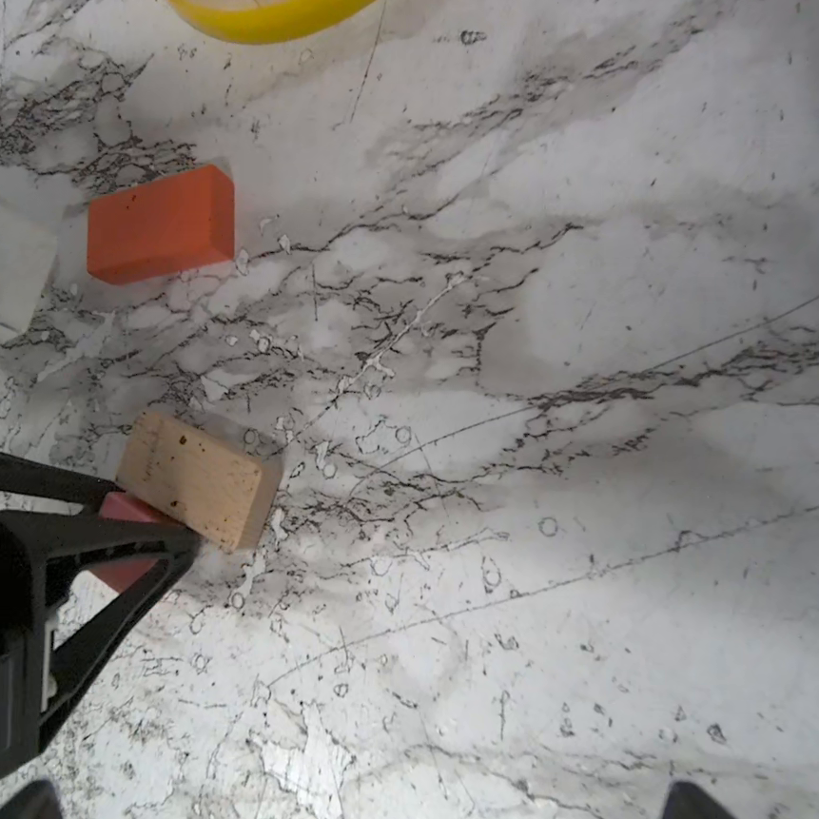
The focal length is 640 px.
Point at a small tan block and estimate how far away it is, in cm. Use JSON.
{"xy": [197, 477], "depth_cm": 22.4}
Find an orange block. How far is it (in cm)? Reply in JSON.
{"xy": [159, 227], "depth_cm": 24.1}
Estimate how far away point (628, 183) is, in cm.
19.1
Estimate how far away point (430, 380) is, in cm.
20.9
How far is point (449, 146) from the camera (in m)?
0.214
